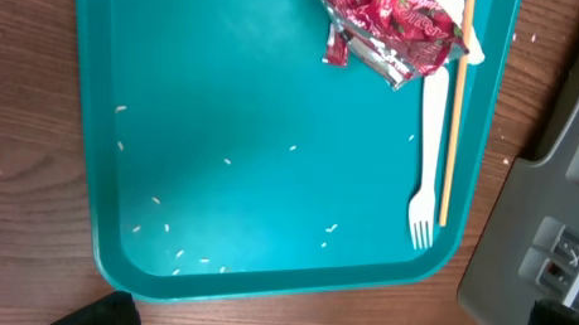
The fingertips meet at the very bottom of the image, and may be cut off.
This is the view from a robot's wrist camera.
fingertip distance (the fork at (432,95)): 26.2 centimeters
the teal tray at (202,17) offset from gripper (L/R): 8.5 centimeters left
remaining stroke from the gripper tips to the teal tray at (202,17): 20.9 centimeters
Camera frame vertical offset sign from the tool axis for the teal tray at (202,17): Up
